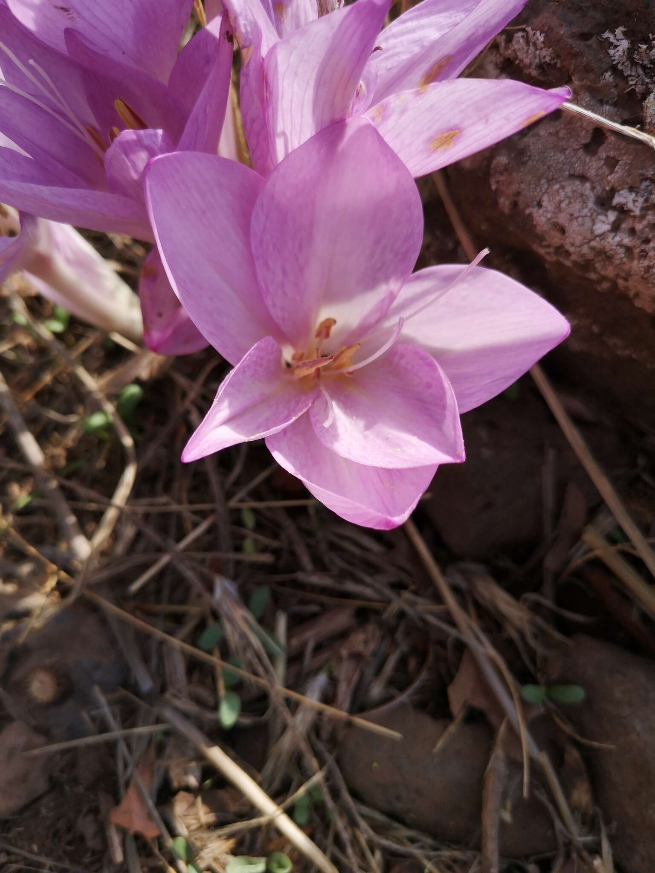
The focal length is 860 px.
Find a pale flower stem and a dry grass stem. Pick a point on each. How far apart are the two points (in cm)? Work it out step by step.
Pale flower stem: at (94, 299), depth ≈ 21.2 cm
Dry grass stem: at (239, 671), depth ≈ 21.6 cm
Difference across the image ≈ 9.9 cm
Depth difference = 21.6 - 21.2 = 0.4 cm
Straight-line distance = sqrt(difference across the image^2 + depth difference^2) = sqrt(9.9^2 + 0.4^2) = 9.9 cm
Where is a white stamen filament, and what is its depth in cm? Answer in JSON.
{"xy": [449, 286], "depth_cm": 16.4}
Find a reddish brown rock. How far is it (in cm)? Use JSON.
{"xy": [439, 780], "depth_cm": 21.0}
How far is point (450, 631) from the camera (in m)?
0.224
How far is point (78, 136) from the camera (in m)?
0.167
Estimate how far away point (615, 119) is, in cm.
18.6
